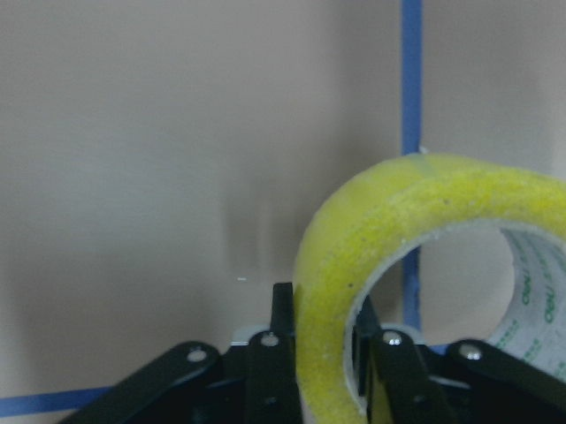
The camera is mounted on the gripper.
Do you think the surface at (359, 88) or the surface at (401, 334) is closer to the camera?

The surface at (401, 334)

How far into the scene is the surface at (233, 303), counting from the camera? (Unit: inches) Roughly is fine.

About 7 inches

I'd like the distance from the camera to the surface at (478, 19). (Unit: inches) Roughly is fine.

About 7 inches

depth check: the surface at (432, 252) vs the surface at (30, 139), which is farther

The surface at (432, 252)

